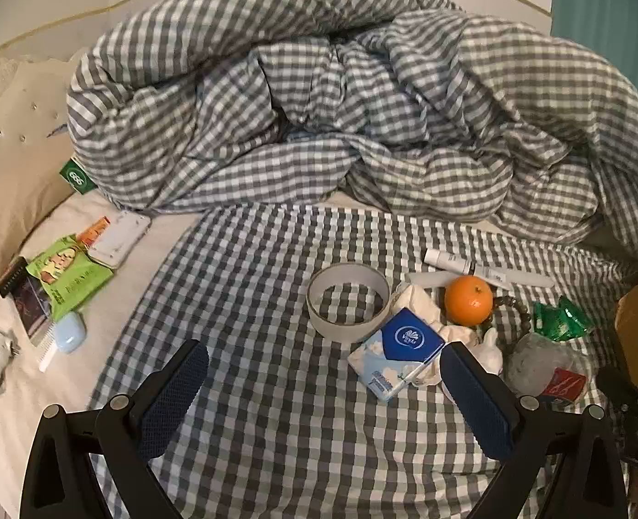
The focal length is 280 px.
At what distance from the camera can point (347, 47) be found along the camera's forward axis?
32.8 centimetres

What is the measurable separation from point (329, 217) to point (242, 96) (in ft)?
0.673

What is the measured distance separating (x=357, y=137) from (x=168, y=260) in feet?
0.963

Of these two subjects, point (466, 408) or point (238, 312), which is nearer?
point (466, 408)

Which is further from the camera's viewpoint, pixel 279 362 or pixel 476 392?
pixel 279 362

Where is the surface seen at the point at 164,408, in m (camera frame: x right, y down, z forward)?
(-0.049, 0.046, 0.070)

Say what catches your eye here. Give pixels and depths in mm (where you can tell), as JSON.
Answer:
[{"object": "red label", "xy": [565, 386]}, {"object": "dark box", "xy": [27, 297]}, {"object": "bunched grey checked duvet", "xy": [334, 99], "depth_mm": 337}, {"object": "green packet", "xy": [66, 276]}, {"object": "blue tissue pack", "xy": [399, 353], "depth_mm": 220}, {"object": "tape roll", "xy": [348, 308], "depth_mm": 290}]

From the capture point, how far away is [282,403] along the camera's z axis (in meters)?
0.218

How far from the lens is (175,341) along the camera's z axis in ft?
0.819

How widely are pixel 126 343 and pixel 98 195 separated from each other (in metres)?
0.403

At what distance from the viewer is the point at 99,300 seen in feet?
0.930

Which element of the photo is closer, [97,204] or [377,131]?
[377,131]

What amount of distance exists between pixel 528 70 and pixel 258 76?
34.2 cm

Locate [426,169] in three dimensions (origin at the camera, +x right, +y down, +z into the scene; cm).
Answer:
(15.4, -13.0, 37.4)

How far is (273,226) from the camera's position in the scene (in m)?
0.373

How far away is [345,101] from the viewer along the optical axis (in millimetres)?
339

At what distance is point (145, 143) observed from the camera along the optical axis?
0.271 metres

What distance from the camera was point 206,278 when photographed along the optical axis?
1.021 ft
